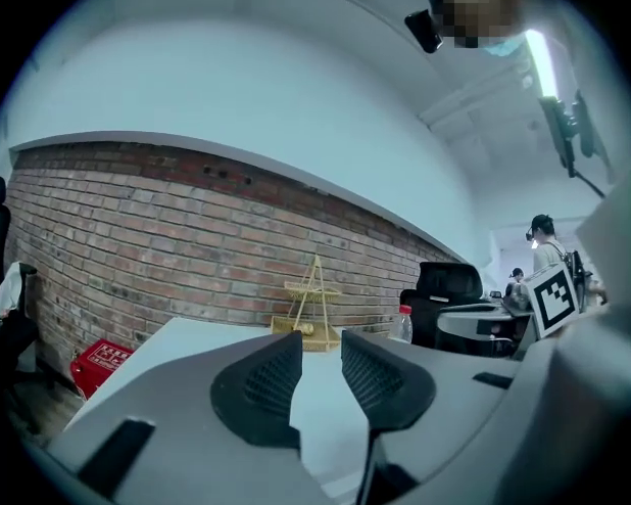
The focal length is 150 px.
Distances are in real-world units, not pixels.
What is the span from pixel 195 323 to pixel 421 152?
6.075ft

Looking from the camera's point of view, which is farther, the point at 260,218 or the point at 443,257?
the point at 443,257

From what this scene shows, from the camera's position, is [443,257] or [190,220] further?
[443,257]

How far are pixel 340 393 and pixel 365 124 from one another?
123.0 cm

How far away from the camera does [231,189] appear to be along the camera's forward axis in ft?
1.947

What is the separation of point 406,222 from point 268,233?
2.687 ft

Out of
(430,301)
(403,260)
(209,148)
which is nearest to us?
(209,148)

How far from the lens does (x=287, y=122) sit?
0.561 metres

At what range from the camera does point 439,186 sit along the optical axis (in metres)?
1.142

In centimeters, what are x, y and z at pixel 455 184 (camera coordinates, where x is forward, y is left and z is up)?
(138.9, -169.1, 83.4)

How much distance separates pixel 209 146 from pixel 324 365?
874 mm

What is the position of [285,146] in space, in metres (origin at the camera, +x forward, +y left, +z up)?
(0.560, 0.125, 0.434)

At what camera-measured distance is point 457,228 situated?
1311mm

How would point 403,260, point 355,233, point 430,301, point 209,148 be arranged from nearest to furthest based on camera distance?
point 209,148 < point 430,301 < point 355,233 < point 403,260

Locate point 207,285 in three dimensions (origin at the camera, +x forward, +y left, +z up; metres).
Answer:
(0.539, 0.429, -0.131)

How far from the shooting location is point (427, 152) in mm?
1090

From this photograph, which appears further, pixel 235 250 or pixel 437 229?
pixel 437 229

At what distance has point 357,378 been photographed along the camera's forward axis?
8.8 centimetres

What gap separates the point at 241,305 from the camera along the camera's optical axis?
58.9cm

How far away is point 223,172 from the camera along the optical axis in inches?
22.73

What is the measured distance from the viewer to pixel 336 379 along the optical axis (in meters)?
0.338

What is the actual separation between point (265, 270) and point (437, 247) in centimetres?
154.7

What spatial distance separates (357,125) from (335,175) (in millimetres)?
423
